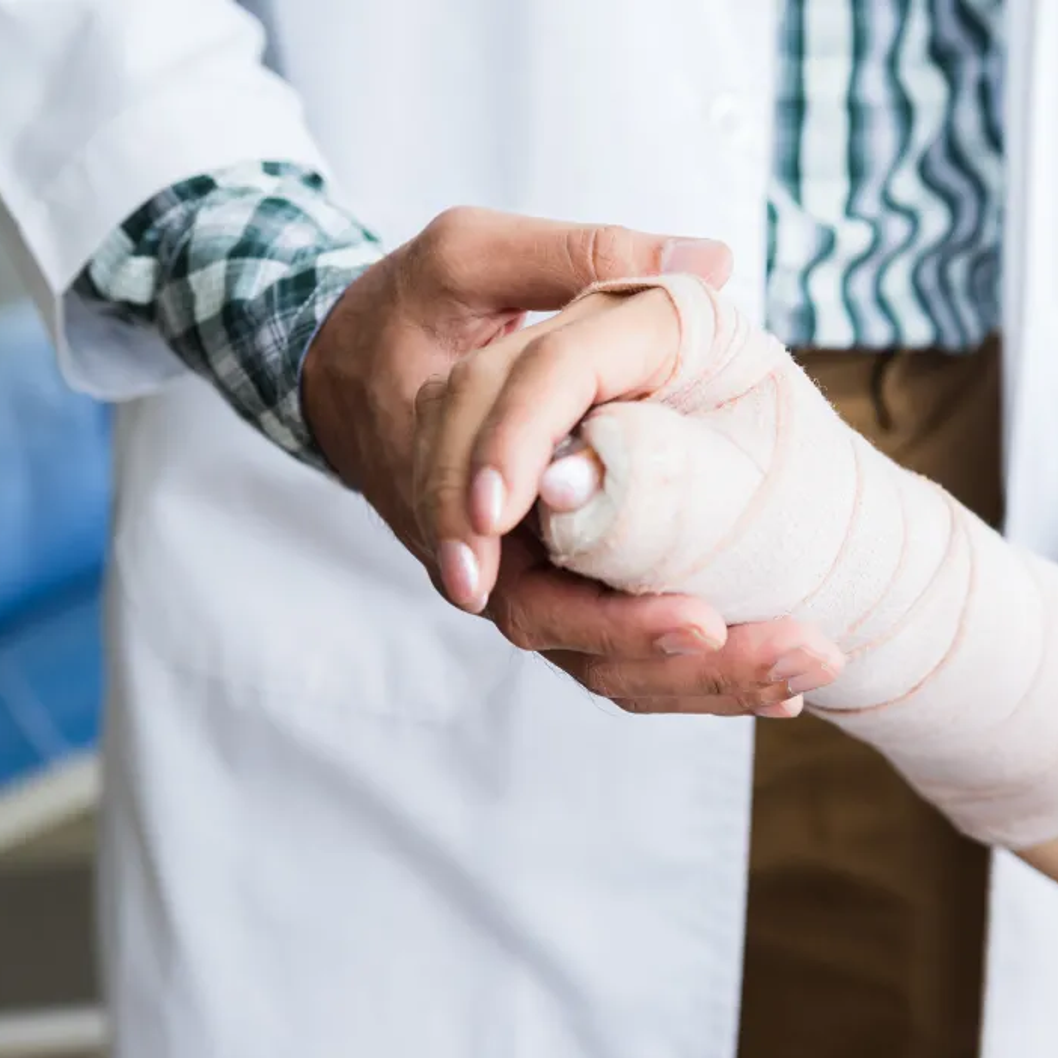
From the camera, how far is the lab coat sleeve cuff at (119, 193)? 31.2 inches
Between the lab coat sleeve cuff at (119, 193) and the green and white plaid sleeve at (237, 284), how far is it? 2.8 inches
